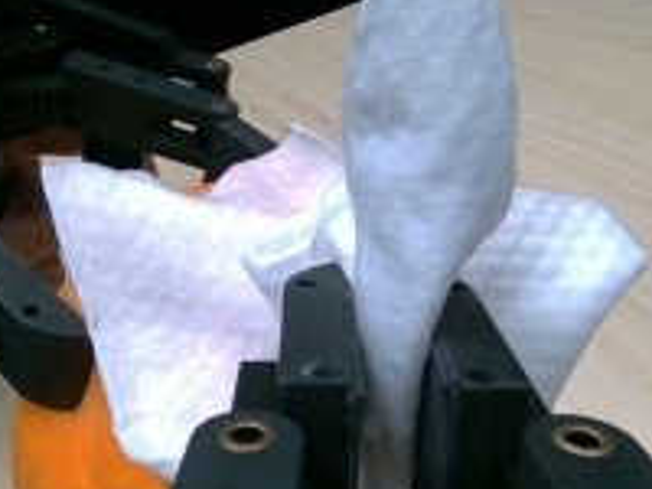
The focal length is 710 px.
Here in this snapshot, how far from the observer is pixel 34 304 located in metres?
0.13

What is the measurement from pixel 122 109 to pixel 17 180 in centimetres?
3.9

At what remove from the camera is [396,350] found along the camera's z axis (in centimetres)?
8.5

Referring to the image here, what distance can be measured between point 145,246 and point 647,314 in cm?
22.7

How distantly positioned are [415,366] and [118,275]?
0.06 metres

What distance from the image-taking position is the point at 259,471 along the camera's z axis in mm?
61

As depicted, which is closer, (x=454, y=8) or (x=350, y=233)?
(x=454, y=8)

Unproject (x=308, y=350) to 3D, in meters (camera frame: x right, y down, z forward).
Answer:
(-0.002, 0.012, 0.078)

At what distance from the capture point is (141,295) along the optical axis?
4.57 inches

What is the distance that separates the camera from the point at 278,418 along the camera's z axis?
6.8 centimetres

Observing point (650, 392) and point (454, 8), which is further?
point (650, 392)

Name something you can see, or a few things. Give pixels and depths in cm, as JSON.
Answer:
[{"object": "wipe", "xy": [418, 125], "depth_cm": 7.5}]

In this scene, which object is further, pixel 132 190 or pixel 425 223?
pixel 132 190

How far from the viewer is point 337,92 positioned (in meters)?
0.48

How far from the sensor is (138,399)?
0.11m

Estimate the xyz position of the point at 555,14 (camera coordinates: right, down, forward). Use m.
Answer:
(0.171, -0.171, 0.538)

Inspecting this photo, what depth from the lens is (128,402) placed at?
0.345 feet

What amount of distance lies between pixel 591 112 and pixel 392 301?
369 millimetres
